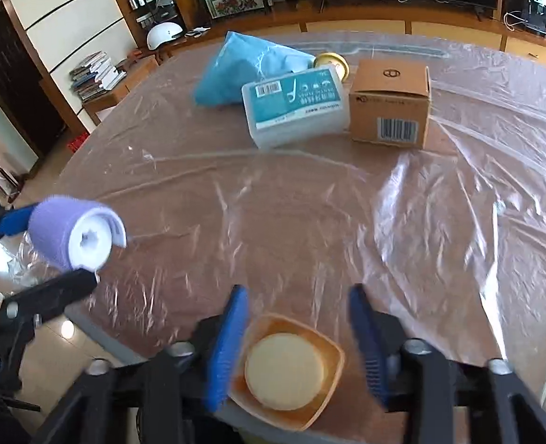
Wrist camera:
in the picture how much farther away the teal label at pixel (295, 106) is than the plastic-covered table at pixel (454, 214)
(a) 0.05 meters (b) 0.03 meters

(a)

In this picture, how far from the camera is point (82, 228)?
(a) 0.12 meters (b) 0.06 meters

(a)

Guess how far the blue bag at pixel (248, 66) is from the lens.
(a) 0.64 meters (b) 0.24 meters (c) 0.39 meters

(b)

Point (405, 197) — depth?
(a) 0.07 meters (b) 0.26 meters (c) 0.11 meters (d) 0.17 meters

(d)

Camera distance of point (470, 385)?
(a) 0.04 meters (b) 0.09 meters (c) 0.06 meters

(c)

